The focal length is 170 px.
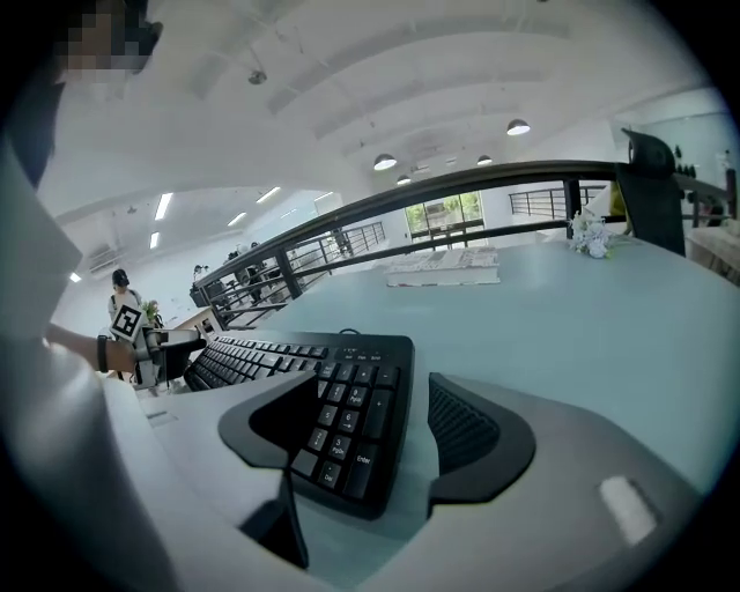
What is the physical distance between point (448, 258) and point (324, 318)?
1.043ft

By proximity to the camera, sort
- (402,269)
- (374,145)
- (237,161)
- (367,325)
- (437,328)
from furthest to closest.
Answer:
(374,145), (237,161), (402,269), (367,325), (437,328)

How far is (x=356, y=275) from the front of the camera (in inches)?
24.56

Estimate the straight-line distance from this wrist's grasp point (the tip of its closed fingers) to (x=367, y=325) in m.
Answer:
0.199

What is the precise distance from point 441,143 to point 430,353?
589.9cm

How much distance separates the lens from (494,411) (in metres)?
0.045

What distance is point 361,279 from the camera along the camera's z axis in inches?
22.08

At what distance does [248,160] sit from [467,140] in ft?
17.694

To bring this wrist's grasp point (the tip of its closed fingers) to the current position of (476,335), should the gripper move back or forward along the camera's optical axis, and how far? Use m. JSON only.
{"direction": "forward", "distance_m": 0.093}

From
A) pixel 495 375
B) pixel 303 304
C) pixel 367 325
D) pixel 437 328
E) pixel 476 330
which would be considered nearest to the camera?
pixel 495 375

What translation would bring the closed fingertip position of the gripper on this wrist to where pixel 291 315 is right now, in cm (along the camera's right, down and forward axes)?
(-21.1, 1.7, 33.8)

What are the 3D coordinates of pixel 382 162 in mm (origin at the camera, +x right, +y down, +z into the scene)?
(205, -2626, 3143)

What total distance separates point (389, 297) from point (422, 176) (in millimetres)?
6143

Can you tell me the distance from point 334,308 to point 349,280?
0.662 ft

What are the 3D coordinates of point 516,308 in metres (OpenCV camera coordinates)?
(0.213, 0.028, 0.214)

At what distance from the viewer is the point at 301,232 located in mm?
779

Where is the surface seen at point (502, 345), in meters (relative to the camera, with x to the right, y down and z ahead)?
(0.151, 0.065, 0.170)

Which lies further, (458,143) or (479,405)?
(458,143)

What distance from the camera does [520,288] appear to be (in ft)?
0.823

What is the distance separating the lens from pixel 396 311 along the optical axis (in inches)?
12.50

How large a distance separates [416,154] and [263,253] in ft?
17.656

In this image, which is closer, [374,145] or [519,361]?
[519,361]

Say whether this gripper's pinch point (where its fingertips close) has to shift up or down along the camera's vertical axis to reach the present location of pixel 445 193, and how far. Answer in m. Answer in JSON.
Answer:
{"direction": "up", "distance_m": 0.389}

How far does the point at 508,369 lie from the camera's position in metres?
0.140

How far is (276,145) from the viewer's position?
238.4 centimetres

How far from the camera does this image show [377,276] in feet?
1.736

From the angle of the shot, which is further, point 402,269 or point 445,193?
point 445,193
